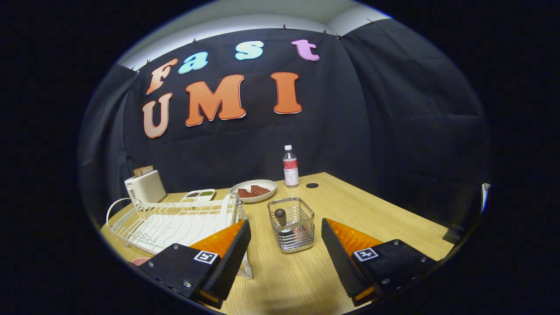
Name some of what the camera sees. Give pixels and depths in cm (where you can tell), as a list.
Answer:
- plate (251, 198): 44.0 cm
- wire basket (292, 224)
- bench (372, 210): 29.3 cm

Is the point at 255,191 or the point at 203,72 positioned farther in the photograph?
the point at 203,72

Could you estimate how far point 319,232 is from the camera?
0.837 ft

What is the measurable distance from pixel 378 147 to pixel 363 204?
558mm

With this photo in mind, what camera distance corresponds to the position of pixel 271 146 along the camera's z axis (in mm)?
719

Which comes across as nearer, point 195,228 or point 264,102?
point 195,228

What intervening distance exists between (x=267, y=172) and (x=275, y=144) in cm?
17.0

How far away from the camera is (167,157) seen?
638mm

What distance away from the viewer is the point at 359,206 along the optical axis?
331 millimetres

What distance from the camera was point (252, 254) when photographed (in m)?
0.210

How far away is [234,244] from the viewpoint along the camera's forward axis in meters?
0.091

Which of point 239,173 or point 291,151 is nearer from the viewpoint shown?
point 291,151

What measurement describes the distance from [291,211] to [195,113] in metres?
0.730

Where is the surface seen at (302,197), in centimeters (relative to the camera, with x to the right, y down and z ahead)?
(6.1, 12.9, 45.6)

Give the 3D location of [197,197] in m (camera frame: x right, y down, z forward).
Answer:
(-0.352, 0.162, 0.495)

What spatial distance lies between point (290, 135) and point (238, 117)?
0.951 feet

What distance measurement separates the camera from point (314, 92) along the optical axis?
2.294 ft

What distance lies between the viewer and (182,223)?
0.960 feet
